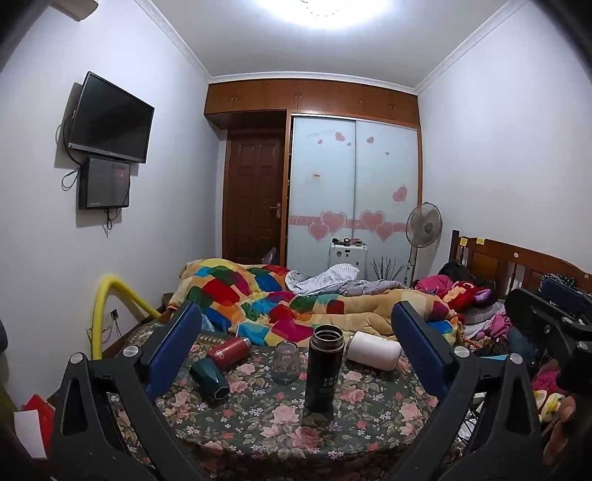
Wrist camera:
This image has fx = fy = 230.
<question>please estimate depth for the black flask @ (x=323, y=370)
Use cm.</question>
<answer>35.1</answer>
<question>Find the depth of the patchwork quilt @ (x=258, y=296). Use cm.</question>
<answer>116.0</answer>
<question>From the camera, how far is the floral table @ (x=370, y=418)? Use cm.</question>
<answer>34.7</answer>
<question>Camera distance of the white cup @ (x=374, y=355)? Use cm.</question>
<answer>49.0</answer>
